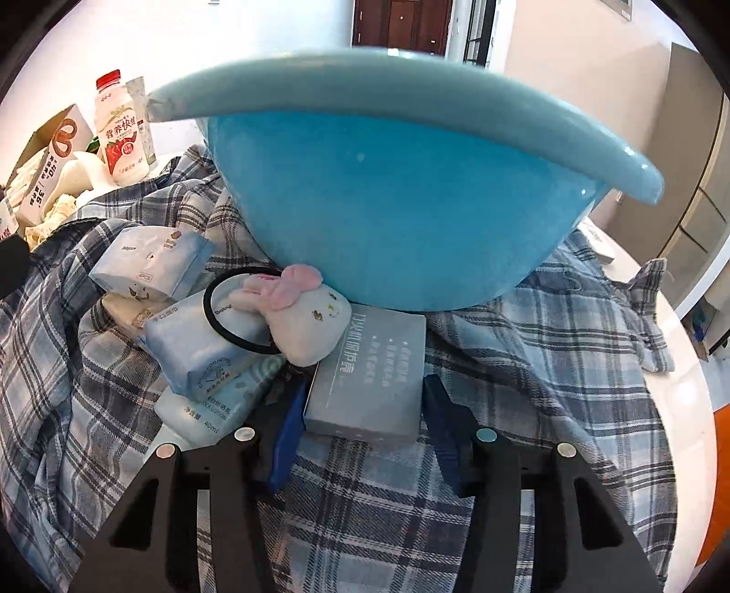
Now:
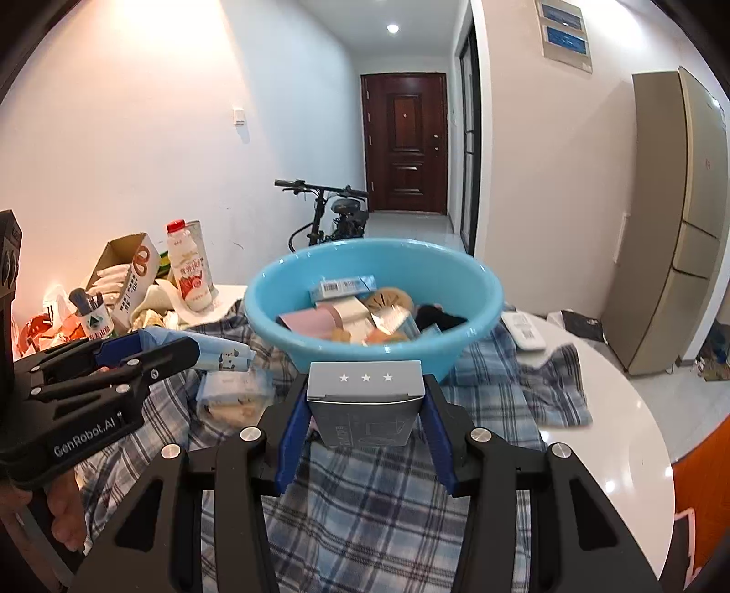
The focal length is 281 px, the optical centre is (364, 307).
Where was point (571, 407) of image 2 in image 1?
[658, 346]
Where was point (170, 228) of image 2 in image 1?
[99, 82]
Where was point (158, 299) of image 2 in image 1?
[74, 177]
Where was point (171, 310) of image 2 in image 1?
[89, 189]
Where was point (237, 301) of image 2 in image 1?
[176, 158]
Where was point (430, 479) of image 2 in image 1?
hidden
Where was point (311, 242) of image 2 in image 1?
hidden
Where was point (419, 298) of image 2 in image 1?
hidden
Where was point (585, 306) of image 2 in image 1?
hidden
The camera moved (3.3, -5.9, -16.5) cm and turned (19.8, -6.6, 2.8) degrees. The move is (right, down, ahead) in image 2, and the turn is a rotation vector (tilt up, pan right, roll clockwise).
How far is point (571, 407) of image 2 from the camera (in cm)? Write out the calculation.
Match in image 1: (658, 346)
Lens distortion: too large to triangulate
Depth by eye ~ 26.4 cm
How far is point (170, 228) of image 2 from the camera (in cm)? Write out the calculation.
Match in image 1: (99, 82)
Lens distortion: too large to triangulate
Depth by eye ~ 43.1 cm
